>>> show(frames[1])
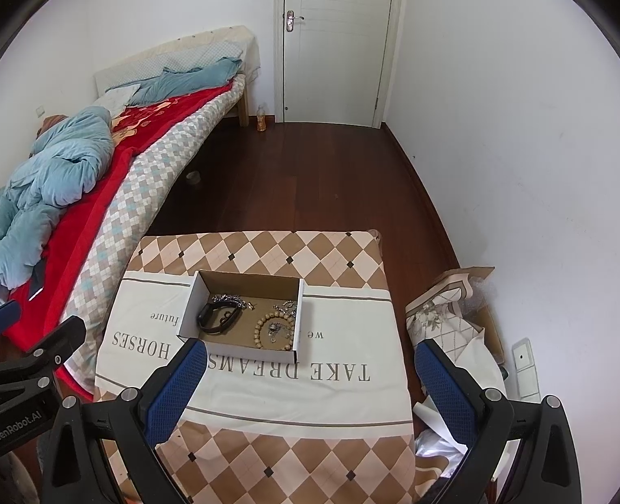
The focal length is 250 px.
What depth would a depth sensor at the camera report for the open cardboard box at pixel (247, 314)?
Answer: 41.9 cm.
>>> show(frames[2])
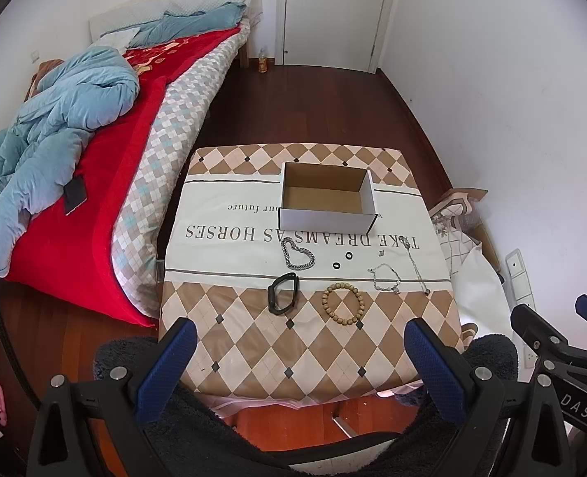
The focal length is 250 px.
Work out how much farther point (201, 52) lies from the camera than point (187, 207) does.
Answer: 43.7 cm.
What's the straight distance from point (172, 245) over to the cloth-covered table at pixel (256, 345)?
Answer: 25.9 cm.
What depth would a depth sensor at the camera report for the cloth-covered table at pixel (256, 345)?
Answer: 38.4 cm.
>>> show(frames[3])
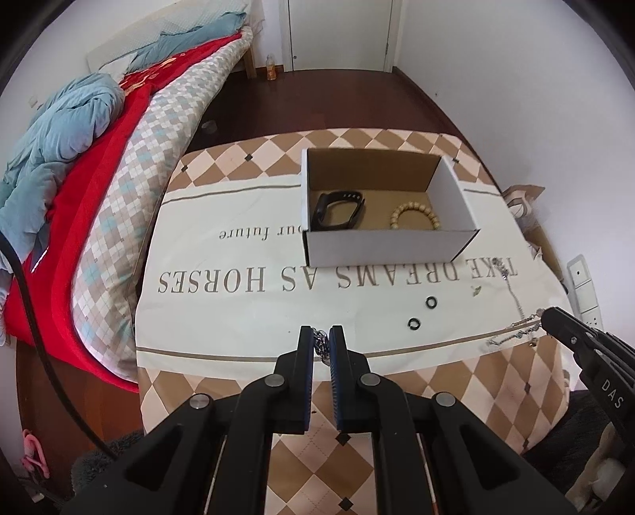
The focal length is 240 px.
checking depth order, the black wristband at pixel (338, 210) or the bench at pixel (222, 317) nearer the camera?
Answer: The bench.
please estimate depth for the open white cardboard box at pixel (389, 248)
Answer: 23.6 cm.
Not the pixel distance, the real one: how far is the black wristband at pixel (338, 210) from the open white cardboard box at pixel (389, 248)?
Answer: 9.7 cm.
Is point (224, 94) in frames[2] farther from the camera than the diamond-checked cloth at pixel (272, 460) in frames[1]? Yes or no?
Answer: Yes.
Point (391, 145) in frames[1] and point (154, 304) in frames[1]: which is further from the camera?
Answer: Point (391, 145) in frames[1].
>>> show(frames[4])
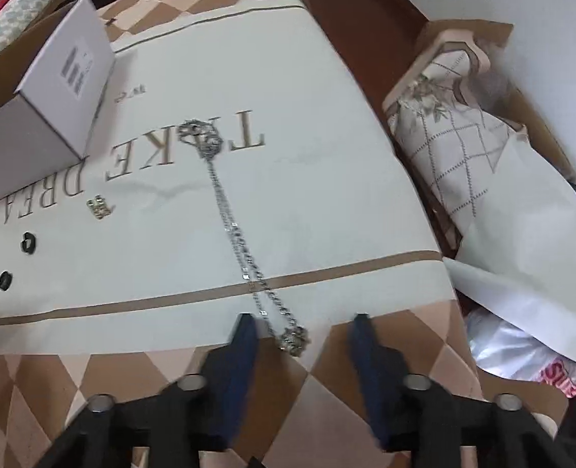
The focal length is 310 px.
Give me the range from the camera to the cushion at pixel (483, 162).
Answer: 42.0 cm.
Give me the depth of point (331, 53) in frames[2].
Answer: 180.8 cm.
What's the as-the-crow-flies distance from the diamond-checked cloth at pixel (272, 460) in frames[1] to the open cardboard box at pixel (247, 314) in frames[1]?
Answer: 25.1 cm.
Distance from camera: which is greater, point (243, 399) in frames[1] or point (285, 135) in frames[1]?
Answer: Point (285, 135) in frames[1].
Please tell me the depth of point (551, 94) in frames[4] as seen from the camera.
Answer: 41.7 cm.
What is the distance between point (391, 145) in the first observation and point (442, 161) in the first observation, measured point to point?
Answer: 82.9 cm.
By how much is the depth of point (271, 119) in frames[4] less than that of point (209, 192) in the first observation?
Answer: 118.3 cm.
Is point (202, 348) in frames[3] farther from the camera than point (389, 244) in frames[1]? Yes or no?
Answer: No.
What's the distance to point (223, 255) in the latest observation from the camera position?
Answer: 14.1 cm.
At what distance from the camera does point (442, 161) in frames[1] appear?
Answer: 111.0 cm.
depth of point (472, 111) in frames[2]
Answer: 86.4 cm.
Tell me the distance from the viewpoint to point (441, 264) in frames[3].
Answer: 27.1 cm.
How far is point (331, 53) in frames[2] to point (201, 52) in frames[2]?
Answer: 137.7 cm.
